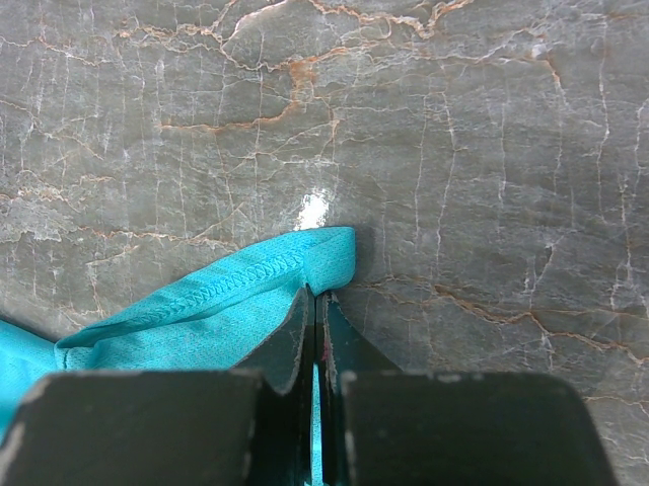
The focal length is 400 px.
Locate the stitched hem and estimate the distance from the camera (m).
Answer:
(234, 278), 0.162 m

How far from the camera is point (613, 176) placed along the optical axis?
11.7 centimetres

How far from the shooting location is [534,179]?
12.4 cm

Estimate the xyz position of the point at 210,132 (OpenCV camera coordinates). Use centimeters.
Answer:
(-4.6, -4.6, 16.2)

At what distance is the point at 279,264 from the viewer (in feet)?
0.506

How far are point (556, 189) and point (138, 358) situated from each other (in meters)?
0.181

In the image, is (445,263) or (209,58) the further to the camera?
(209,58)

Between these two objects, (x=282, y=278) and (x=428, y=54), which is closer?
(x=428, y=54)

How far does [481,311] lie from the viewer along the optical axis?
0.134 m

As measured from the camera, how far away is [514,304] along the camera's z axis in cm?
13.0

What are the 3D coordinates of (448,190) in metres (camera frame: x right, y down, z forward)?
(0.042, -0.018, 0.133)

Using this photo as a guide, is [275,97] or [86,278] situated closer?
[275,97]

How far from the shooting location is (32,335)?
0.703 feet

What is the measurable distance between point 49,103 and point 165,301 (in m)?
0.116

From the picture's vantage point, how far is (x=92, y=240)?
0.633ft

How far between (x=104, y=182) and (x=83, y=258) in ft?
0.136

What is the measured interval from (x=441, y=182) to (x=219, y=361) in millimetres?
115

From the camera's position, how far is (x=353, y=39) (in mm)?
138
